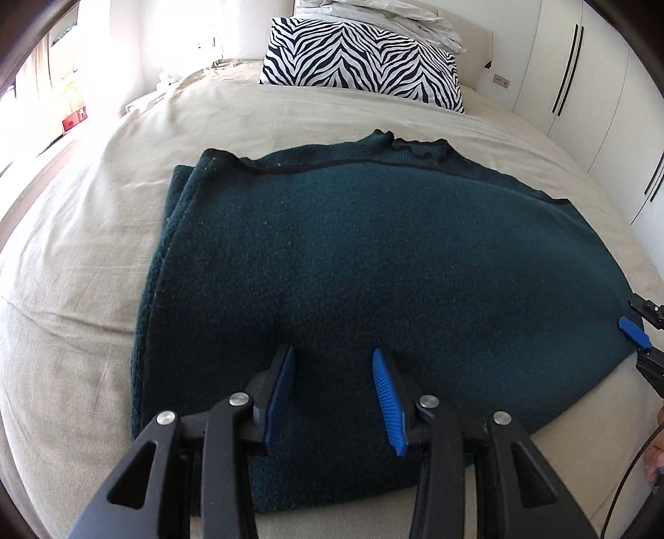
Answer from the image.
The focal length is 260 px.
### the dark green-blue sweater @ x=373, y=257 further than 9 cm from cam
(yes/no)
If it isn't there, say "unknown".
Yes.

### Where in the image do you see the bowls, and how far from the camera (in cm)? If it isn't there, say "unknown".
unknown

